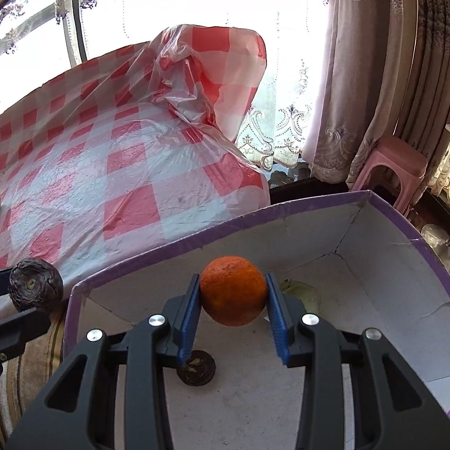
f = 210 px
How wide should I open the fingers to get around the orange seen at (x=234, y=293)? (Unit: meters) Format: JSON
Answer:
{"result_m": 0.034}
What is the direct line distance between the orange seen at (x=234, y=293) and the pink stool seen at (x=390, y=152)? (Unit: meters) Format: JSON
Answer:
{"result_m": 0.995}
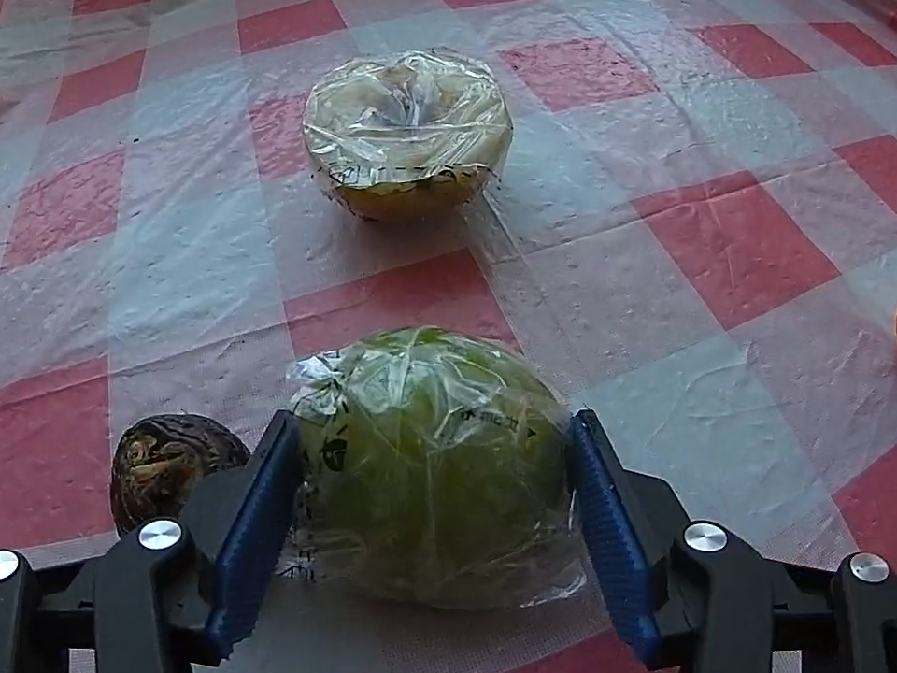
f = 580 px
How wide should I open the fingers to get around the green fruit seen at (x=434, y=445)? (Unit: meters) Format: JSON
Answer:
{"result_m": 0.048}
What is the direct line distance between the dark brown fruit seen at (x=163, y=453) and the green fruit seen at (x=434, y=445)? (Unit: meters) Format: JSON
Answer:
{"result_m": 0.059}
